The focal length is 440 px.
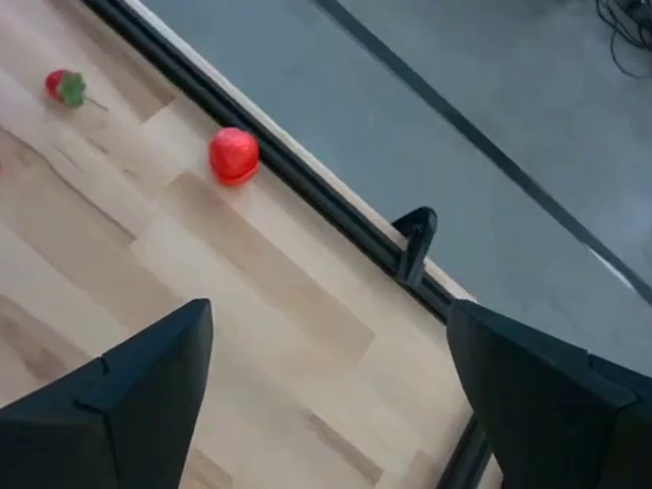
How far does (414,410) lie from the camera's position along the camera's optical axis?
1.290 feet

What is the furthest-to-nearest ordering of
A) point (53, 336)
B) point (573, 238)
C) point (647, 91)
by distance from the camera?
point (647, 91)
point (573, 238)
point (53, 336)

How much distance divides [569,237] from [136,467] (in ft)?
6.41

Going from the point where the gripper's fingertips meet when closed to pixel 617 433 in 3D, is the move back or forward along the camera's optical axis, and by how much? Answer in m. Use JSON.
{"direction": "back", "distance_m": 0.048}

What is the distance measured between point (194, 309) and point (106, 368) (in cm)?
3.0

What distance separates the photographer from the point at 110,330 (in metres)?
0.32

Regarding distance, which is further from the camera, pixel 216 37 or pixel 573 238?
pixel 573 238

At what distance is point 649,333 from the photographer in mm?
1766

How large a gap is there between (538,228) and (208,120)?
5.221ft

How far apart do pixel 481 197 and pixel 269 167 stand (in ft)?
4.55

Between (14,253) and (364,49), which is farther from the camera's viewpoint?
(364,49)

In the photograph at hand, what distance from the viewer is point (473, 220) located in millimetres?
1594

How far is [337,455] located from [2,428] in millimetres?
358

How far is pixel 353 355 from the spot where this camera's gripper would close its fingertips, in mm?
289

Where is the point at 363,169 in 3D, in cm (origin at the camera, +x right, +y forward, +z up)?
(12.1, 147.4, 25.0)

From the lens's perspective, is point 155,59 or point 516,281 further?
point 516,281

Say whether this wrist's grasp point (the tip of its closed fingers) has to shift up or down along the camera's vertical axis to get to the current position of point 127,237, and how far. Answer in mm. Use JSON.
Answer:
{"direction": "up", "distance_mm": 24}

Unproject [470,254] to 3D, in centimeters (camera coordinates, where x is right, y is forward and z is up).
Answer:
(49.4, 154.7, -3.4)

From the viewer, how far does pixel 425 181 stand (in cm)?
156.3

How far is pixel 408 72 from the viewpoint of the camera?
5.536 feet

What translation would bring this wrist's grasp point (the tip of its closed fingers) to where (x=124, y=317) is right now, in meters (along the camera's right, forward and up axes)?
(-0.158, 0.218, -0.037)

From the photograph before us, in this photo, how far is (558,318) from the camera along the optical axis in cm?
161.7

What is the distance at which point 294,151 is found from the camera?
1.344ft

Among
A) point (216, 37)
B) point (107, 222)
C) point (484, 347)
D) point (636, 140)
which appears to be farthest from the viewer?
point (636, 140)

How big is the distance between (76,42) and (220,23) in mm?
1195

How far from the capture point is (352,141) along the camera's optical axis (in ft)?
4.88

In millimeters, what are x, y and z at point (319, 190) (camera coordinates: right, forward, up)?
(-6, 404, 49)
